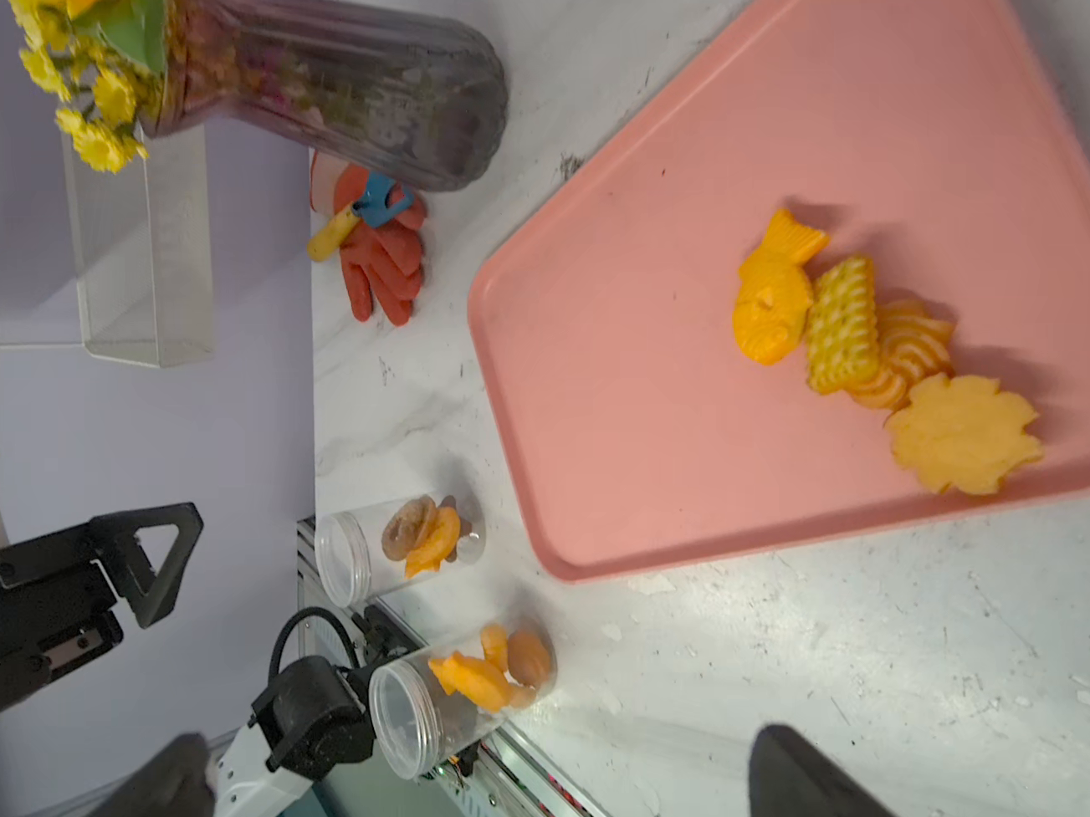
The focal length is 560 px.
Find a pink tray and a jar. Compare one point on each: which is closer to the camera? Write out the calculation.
Pink tray: pixel (867, 108), depth ≈ 22.9 cm
Jar: pixel (438, 697), depth ≈ 36.4 cm
Depths: 22.9 < 36.4
Closer to the camera: pink tray
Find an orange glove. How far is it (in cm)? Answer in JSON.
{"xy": [382, 254], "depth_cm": 50.8}
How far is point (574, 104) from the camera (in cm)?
34.7
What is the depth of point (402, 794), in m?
0.643
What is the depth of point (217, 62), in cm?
28.4
